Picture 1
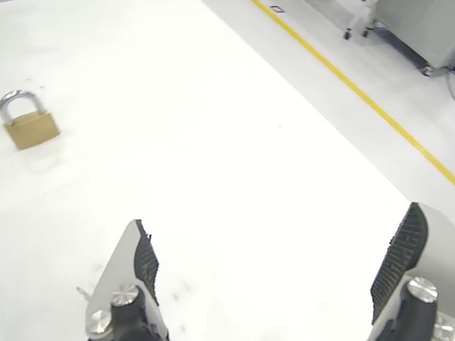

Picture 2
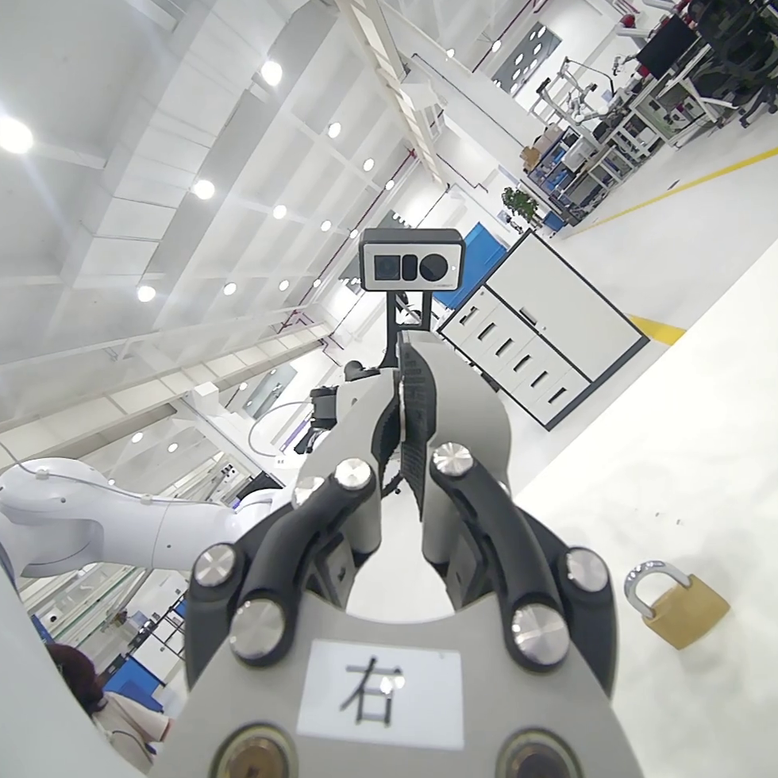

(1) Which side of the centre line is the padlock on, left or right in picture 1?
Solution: left
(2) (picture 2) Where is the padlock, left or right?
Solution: right
